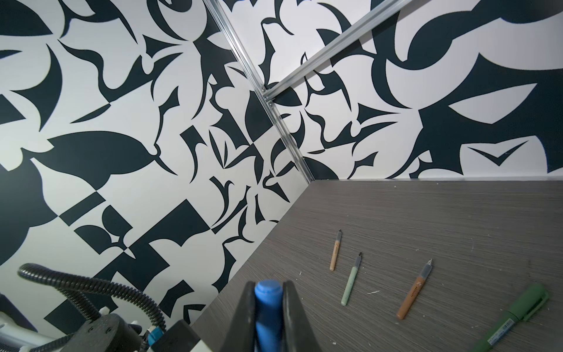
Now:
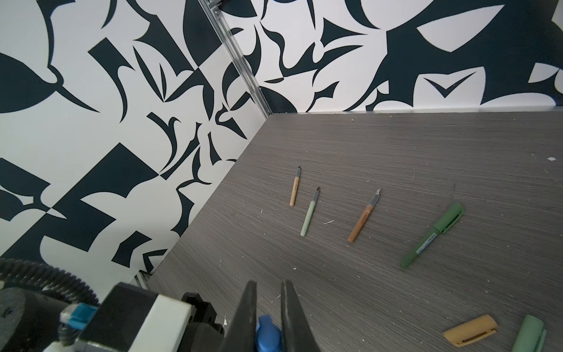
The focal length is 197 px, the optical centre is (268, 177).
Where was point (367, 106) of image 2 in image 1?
[410, 174]
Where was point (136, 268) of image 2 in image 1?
[176, 320]
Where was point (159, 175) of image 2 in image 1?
[210, 229]
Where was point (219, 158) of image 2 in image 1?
[263, 218]
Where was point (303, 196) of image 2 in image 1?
[344, 261]
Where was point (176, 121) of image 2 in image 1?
[231, 183]
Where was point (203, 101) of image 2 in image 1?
[254, 169]
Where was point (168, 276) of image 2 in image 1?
[203, 333]
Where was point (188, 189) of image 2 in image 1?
[232, 245]
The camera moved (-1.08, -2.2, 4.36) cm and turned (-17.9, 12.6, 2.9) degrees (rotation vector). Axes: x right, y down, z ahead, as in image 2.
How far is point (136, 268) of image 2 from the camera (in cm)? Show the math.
Same point in image 1: (176, 320)
Lens distortion: small, but non-square pixels can throw off triangulation
Depth by eye ≈ 64.1 cm
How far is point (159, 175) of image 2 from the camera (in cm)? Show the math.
Same point in image 1: (210, 229)
Lens distortion: small
Without the rotation = (210, 229) rotated by (17.9, -12.6, -2.9) degrees = (163, 172)
Disparity in x = 163 - 159 = 4 px, too small to triangulate
Depth by eye ≈ 63.7 cm
